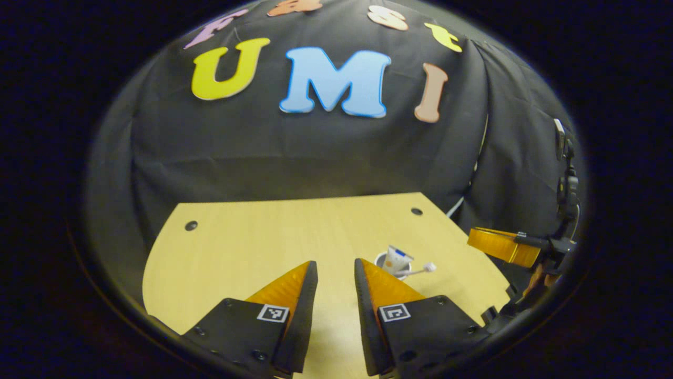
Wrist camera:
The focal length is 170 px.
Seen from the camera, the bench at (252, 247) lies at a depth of 55.0 centimetres.
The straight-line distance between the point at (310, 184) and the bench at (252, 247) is 38.5 centimetres.
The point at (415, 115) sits 63.9 centimetres from the camera.
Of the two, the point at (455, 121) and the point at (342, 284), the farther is the point at (455, 121).
